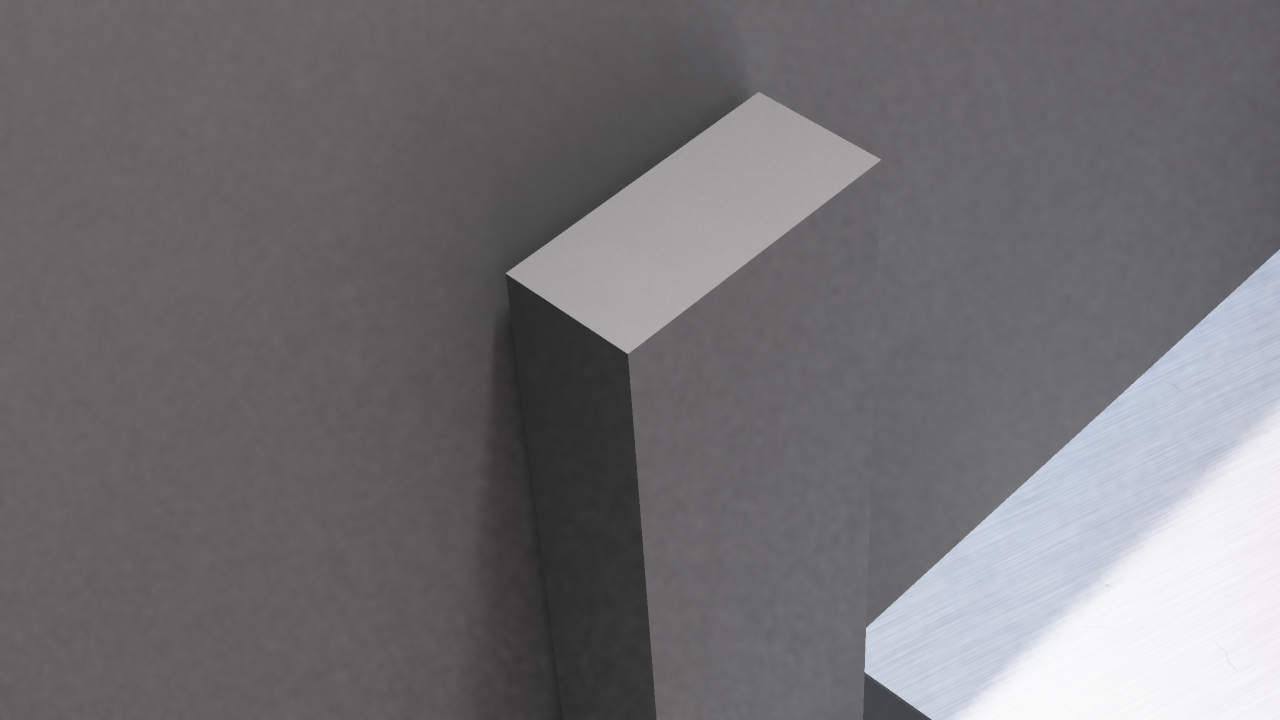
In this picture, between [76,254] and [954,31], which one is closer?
[76,254]

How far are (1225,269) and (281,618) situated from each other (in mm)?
298

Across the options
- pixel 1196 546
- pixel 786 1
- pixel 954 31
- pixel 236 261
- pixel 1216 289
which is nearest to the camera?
pixel 236 261

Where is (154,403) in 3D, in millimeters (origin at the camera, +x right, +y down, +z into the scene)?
(-62, 6, 289)

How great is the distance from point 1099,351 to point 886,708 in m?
0.132

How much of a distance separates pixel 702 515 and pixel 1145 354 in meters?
0.214

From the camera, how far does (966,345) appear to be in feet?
1.513

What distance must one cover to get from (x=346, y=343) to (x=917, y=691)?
0.336 meters

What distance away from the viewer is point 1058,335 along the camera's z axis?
1.619 feet

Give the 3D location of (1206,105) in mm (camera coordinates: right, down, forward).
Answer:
(123, -55, 492)

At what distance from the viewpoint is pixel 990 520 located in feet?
2.149

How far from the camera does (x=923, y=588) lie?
0.639m

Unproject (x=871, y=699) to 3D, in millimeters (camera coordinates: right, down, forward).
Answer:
(62, 90, 601)

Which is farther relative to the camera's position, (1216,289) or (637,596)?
(1216,289)

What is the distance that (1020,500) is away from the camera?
2.165 ft

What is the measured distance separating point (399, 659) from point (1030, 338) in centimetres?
18.0

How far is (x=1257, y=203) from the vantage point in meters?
0.543

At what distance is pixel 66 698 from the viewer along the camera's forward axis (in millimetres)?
305

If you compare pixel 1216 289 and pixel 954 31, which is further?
pixel 1216 289

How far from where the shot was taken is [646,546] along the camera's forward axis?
0.347 m

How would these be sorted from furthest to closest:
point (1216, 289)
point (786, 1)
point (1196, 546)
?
point (1196, 546), point (1216, 289), point (786, 1)

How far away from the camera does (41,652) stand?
29.7cm

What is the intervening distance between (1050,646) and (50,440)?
1.302ft
